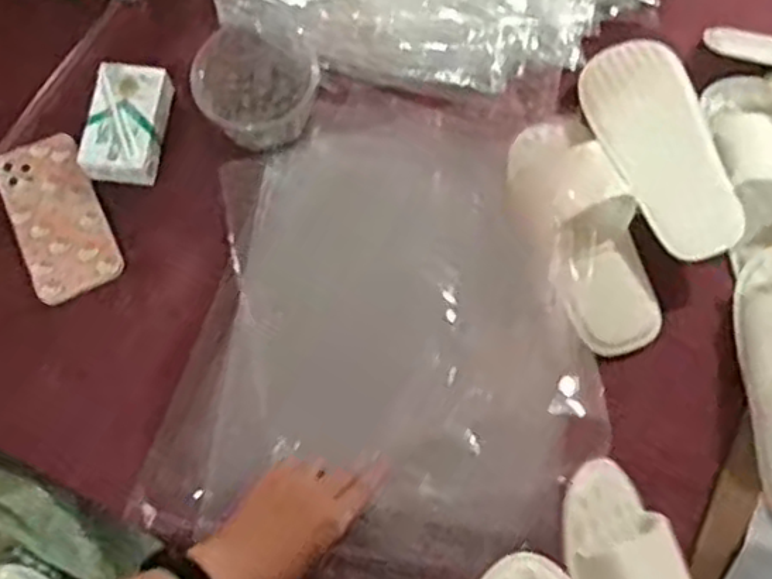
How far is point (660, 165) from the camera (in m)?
0.780
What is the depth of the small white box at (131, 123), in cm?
81.5
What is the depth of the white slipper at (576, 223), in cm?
77.2
